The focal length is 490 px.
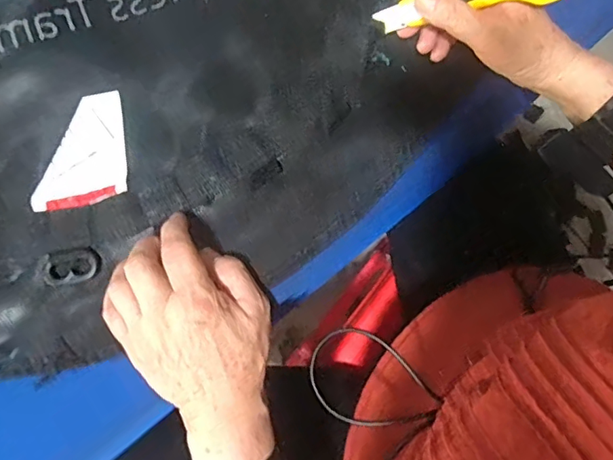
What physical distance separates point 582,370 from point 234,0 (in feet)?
1.333

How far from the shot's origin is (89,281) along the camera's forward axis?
1.367 feet

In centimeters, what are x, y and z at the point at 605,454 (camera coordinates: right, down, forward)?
(13.4, 9.9, 21.6)

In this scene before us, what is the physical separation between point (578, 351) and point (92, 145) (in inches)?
15.51

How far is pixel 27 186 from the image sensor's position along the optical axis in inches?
16.87

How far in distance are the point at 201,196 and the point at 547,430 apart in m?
0.300

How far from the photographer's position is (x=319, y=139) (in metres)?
0.416

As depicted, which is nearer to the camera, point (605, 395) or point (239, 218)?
point (605, 395)

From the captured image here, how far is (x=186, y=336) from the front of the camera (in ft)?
1.173

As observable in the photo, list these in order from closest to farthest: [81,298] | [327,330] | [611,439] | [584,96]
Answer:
[611,439] < [584,96] < [81,298] < [327,330]

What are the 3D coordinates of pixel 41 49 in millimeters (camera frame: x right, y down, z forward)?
(-228, -159, 436)

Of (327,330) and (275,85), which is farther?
(327,330)

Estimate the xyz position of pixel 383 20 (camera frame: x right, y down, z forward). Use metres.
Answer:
(0.067, -0.183, 0.402)

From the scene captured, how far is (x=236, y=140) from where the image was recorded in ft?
1.386

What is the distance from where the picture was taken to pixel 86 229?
41.9cm

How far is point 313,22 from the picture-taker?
428 millimetres

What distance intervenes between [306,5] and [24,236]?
30.7 cm

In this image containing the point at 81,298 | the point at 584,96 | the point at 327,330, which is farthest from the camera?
the point at 327,330

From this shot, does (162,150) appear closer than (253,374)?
No

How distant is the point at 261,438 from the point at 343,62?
12.01 inches

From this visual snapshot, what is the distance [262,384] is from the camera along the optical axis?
379 millimetres

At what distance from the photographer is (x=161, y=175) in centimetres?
42.1

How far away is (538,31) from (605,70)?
0.202 ft
